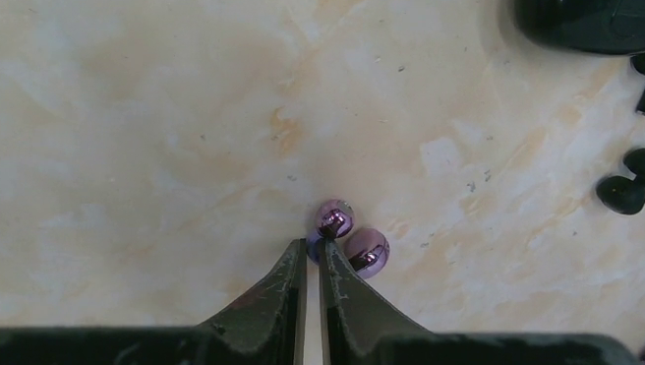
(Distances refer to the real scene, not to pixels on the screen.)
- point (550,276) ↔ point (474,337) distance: 18 centimetres.
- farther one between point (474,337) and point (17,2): Point (17,2).
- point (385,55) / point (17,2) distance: 10 centimetres.
